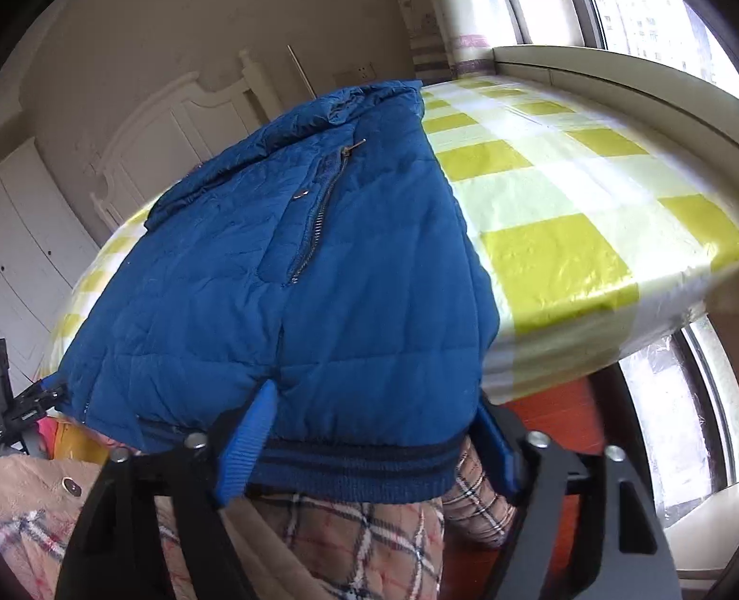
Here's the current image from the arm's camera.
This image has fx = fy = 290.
Please report the distance between the lens and the hem at (354, 470). Measure in centimeters. Number only.
=> 8.7
Estimate depth: the point at (215, 371). Measure in centimeters. Number only.
=> 11.9
For this image, determine the depth of the point at (281, 192). Measure in centimeters. Number only.
=> 21.3
